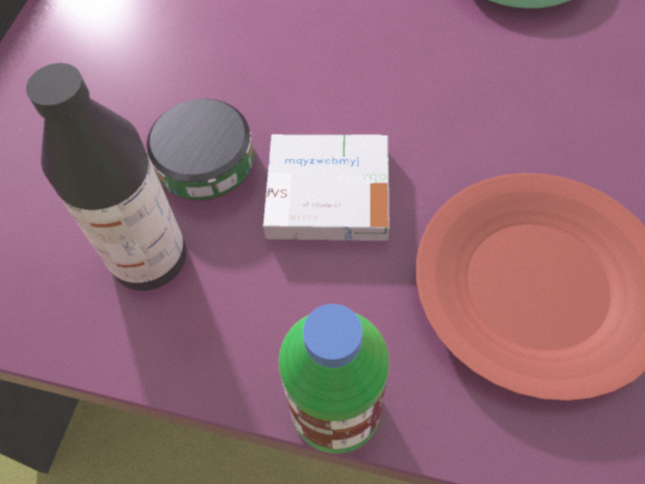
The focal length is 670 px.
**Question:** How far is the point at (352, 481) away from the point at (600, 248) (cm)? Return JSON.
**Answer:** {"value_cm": 72.2}

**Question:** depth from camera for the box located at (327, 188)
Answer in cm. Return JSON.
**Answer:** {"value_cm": 52.6}

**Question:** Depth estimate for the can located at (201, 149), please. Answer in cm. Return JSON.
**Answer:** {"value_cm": 53.1}

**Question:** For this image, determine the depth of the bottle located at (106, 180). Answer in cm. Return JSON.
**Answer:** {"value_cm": 39.0}

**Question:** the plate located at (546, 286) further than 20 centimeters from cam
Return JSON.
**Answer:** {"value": true}

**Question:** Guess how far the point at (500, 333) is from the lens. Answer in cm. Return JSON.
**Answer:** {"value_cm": 47.9}

